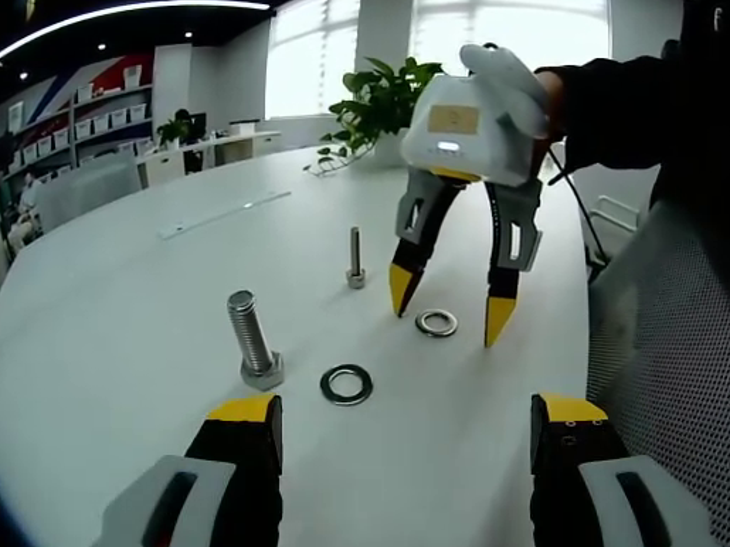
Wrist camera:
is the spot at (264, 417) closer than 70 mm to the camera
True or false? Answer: false
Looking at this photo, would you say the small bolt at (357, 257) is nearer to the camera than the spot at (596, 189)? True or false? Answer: true
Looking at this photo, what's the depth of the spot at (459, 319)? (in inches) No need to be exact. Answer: about 10 in
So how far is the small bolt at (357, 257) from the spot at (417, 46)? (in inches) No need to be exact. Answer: about 115 in
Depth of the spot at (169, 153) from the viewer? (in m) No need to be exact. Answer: about 2.27 m
